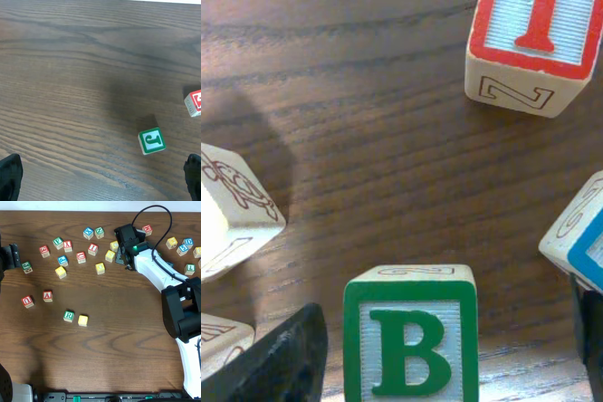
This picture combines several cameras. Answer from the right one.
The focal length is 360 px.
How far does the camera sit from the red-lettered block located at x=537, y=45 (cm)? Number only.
8.0
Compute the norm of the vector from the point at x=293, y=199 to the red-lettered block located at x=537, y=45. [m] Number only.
0.084
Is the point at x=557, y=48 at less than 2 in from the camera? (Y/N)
N
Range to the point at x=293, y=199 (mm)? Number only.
119
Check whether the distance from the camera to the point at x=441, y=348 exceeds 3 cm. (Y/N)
Y
